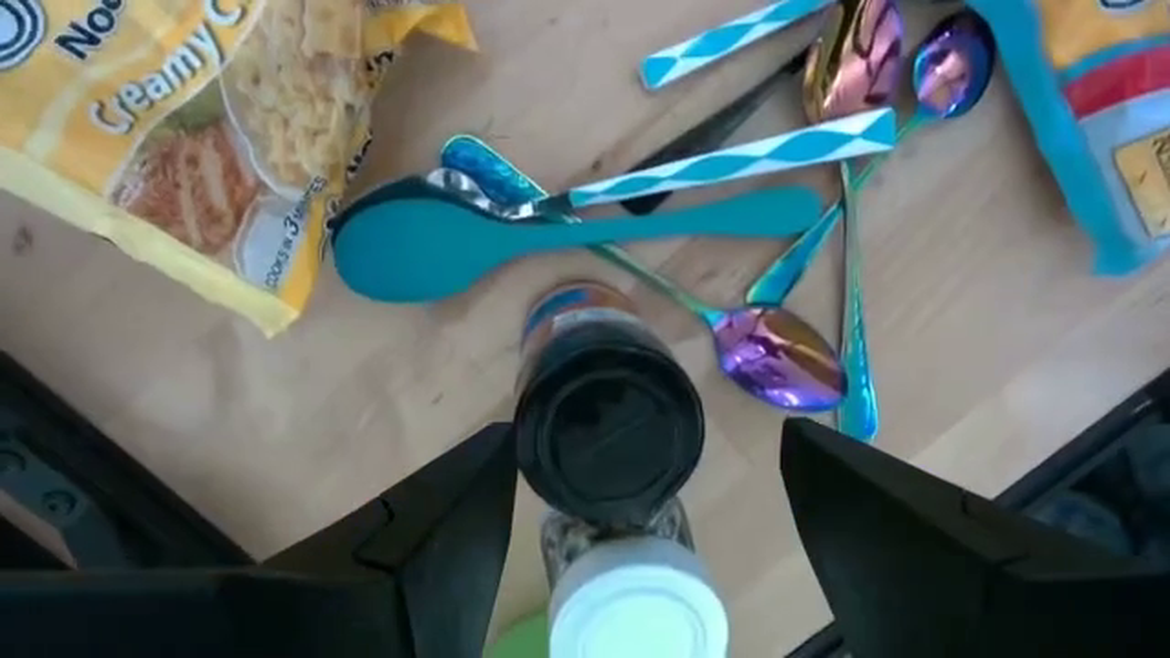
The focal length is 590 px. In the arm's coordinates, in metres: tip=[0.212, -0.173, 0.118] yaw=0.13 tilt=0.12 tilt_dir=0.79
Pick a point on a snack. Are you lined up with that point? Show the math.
Snack: at (185, 128)
Going straight down, the gripper lands at: (625, 391)
Gap right in the picture ≈ -0.115 m
Gap up in the picture ≈ 0.059 m
Picture right, in the arm's axes = (cos(yaw), sin(yaw)) = (cos(0.13), sin(0.13)) = (0.992, 0.130)
Picture up, in the arm's axes = (-sin(yaw), cos(yaw)) = (-0.130, 0.992)
Move = gap right · picture right + gap up · picture up = -0.115 · (0.992, 0.130) + 0.059 · (-0.130, 0.992) = (-0.122, 0.044) m
Target = tip + move = (0.212, -0.173) + (-0.122, 0.044) = (0.090, -0.129) m
Length of the move = √((-0.122)² + 0.044²) = 0.130 m
Lined up (within 0.02 m)? 0.130 ≥ 0.02, so no
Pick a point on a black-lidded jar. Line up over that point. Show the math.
Black-lidded jar: at (607, 408)
Going straight down, the gripper lands at: (625, 391)
Gap right in the picture ≈ -0.004 m
Gap up in the picture ≈ -0.003 m
Picture right, in the arm's axes = (cos(yaw), sin(yaw)) = (cos(0.13), sin(0.13)) = (0.992, 0.130)
Picture up, in the arm's axes = (-sin(yaw), cos(yaw)) = (-0.130, 0.992)
Move = gap right · picture right + gap up · picture up = -0.004 · (0.992, 0.130) + (-0.003) · (-0.130, 0.992) = (-0.004, -0.003) m
Target = tip + move = (0.212, -0.173) + (-0.004, -0.003) = (0.208, -0.176) m
Length of the move = √((-0.004)² + (-0.003)²) = 0.005 m
Lined up before the move (within 0.02 m)? 0.005 < 0.02, so yes
